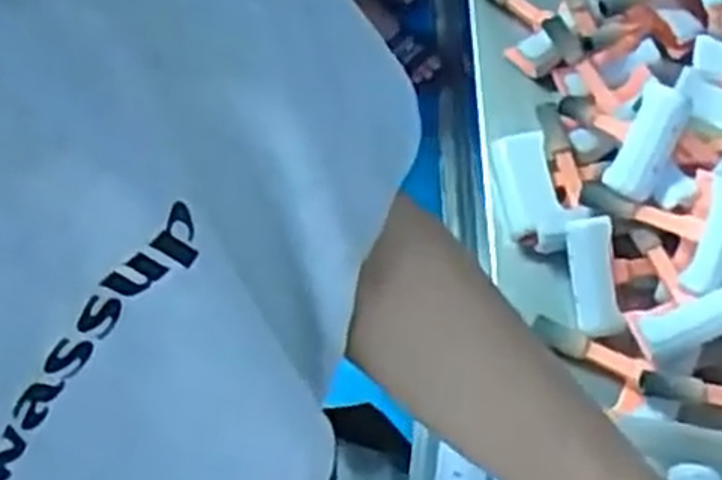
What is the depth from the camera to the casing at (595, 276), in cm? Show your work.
Edges: (586, 217), (601, 336)
Actual size across the line of sight ≈ 7.9 cm
Size in pixels = √((601 - 586)² + (336 - 217)²) = 120 px
Focal length ≈ 990 px
Distance from the camera = focal length × actual size / size in pixels = 990 × 7.9 / 120 = 65.2 cm
